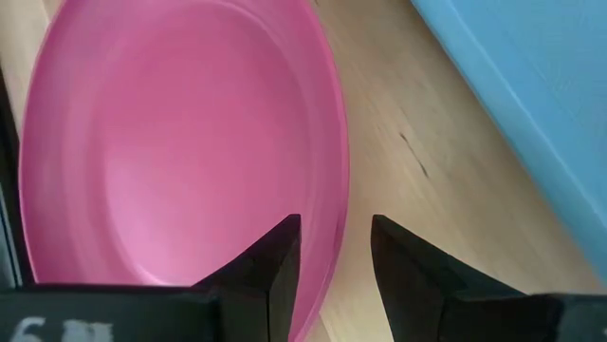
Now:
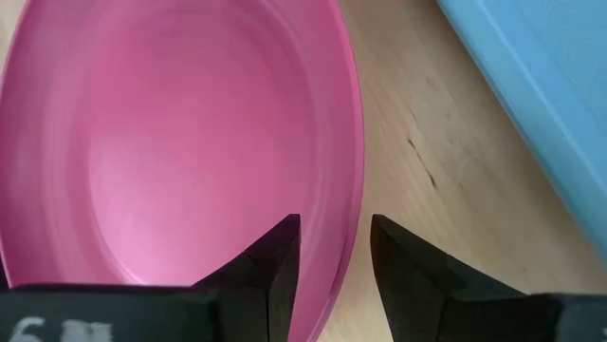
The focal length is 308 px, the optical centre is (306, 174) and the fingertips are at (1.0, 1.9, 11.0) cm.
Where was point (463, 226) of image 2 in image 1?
[453, 212]
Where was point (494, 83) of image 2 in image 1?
[471, 82]
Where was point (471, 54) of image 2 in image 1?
[450, 55]
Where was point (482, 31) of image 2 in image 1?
[457, 35]
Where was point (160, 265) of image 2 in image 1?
[170, 264]
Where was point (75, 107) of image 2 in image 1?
[94, 118]
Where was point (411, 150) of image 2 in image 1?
[403, 144]
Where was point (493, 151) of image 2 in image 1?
[475, 140]
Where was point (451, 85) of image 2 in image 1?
[436, 83]
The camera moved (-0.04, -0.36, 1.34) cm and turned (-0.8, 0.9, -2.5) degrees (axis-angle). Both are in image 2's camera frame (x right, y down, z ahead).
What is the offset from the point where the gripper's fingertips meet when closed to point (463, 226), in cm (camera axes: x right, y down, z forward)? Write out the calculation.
Same point in image 1: (453, 212)
Lens distortion: small
Without the rotation = (453, 212) rotated by (0.8, -0.9, 2.5) degrees = (445, 214)
Parallax in x = 445 − 463 = -18 px
Pixels from centre = 445 − 306 = 139 px
Depth = (focal length × move right − pixels from centre × move ahead) / parallax = (308 × (-0.04) − 139 × 1.34) / (-18) = (-12.32 − 186.26) / (-18) = -198.58 / (-18) = 11.0 cm
Right of the camera = (x − centre x) × depth / focal length = (463 − 306) × 11.0 / 308 = 5.6 cm
Down from the camera = (y − centre y) × depth / focal length = (226 − 174) × 11.0 / 308 = 1.9 cm
From the fingertips = (right, down, depth) − fingertips = (5.6, 1.9, 11.0) − (1.0, 1.9, 11.0) = (4.6, 0.0, 0.0) cm
Between the fingers? maybe
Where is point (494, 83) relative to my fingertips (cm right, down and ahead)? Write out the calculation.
Same point in image 1: (471, 82)
Lens distortion: small
Without the rotation = (471, 82) rotated by (0.8, -0.9, 2.5) degrees = (469, 85)
Parallax in x = 469 − 494 = -25 px
Pixels from centre = 469 − 306 = 163 px
Depth = (focal length × move right − pixels from centre × move ahead) / parallax = (308 × (-0.04) − 163 × 1.34) / (-25) = (-12.32 − 218.42) / (-25) = -230.74 / (-25) = 9.2 cm
Right of the camera = (x − centre x) × depth / focal length = (494 − 306) × 9.2 / 308 = 5.6 cm
Down from the camera = (y − centre y) × depth / focal length = (83 − 174) × 9.2 / 308 = -2.7 cm
From the fingertips = (right, down, depth) − fingertips = (5.6, -2.7, 9.2) − (1.0, 1.9, 11.0) = (4.6, -4.6, -1.8) cm
Between the fingers? no
